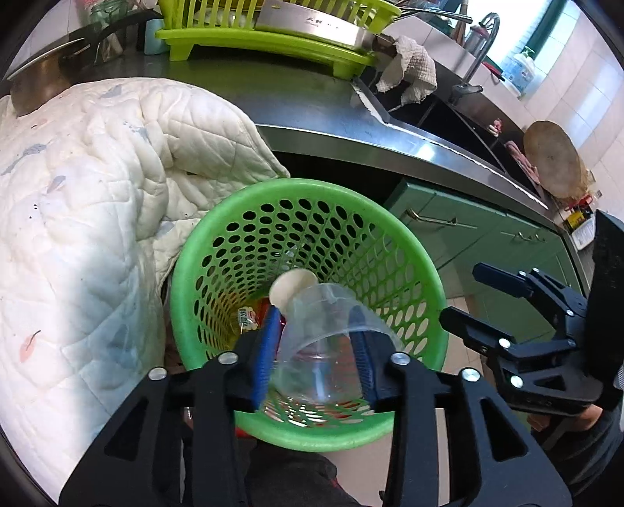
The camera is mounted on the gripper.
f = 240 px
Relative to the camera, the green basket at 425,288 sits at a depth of 25.5cm.
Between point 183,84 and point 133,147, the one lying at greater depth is point 183,84.
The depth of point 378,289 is 32.3cm.
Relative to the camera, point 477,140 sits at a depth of 49.1cm.
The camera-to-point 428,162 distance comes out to 27.6cm.
